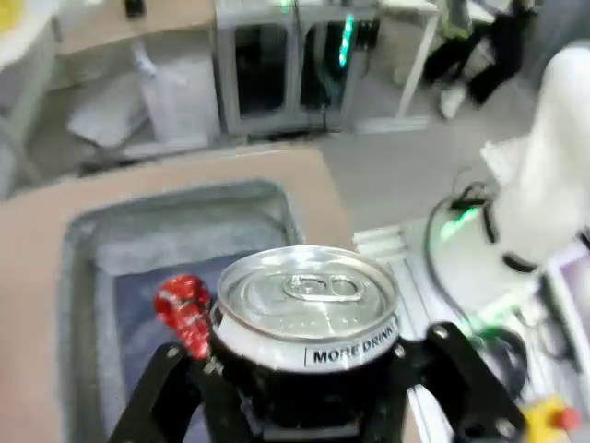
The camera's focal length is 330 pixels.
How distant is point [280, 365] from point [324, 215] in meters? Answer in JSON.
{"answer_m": 0.311}
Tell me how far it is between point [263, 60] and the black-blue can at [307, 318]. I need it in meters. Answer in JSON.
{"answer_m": 1.652}
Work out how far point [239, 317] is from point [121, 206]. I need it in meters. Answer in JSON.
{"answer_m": 0.247}
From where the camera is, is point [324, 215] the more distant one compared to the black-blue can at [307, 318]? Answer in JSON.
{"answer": true}
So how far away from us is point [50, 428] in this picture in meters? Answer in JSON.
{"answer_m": 0.227}
